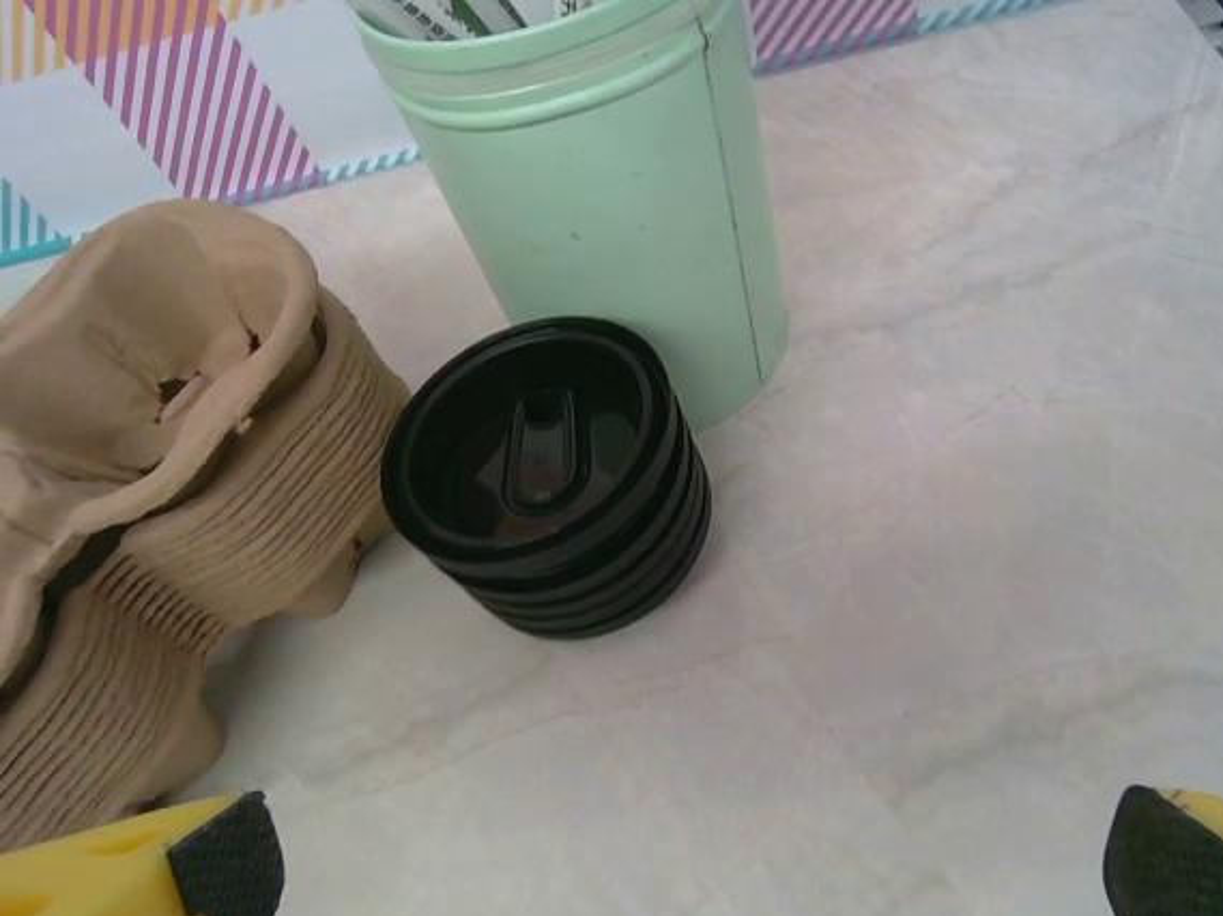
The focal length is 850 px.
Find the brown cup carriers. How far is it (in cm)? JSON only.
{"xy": [175, 519], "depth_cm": 22.8}
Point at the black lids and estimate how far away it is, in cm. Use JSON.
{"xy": [549, 480], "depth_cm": 25.7}
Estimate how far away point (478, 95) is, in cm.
21.2
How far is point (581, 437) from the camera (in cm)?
26.4
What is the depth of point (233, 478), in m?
0.23
